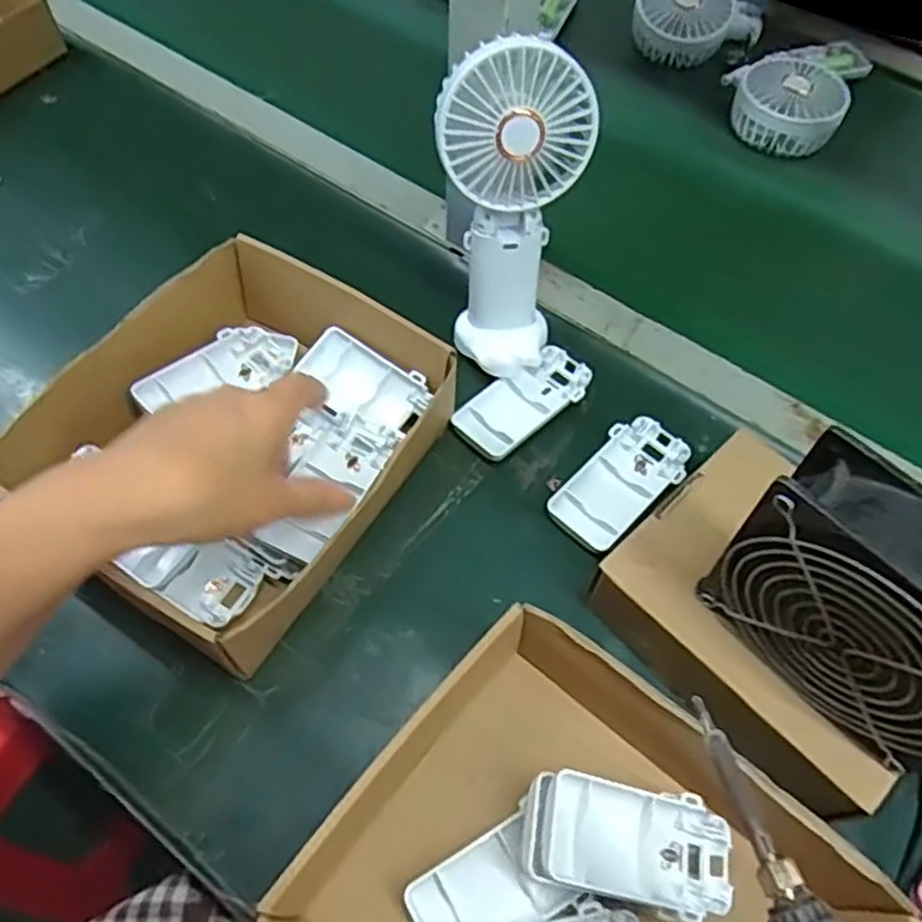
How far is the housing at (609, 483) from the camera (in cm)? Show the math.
Endpoints: (668, 431), (574, 539)
Physical size ~ 8.9 cm
Size in pixels = sqrt((668 - 574)**2 + (539 - 431)**2) = 143 px
Focal length ~ 750 px
Depth = focal length * physical size / size in pixels = 750 * 8.9 / 143 = 46.7 cm
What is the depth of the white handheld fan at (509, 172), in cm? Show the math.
Endpoints: (515, 34), (515, 371)
Physical size ~ 20.1 cm
Size in pixels = 371 - 34 = 337 px
Depth = focal length * physical size / size in pixels = 750 * 20.1 / 337 = 44.7 cm
